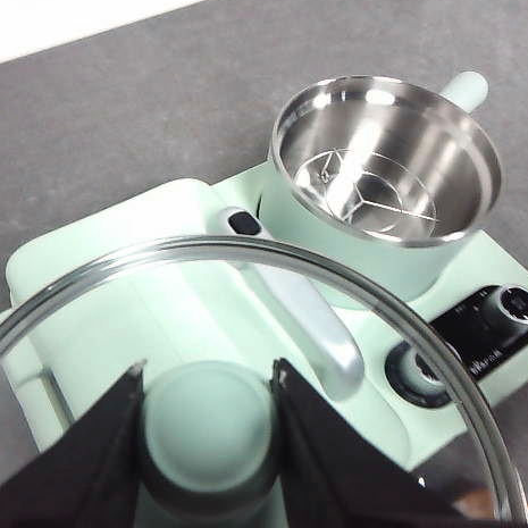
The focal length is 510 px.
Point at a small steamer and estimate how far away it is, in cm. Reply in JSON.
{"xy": [385, 166], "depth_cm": 40.4}
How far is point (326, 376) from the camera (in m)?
0.298
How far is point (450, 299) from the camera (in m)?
0.391
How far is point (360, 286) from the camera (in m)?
0.162
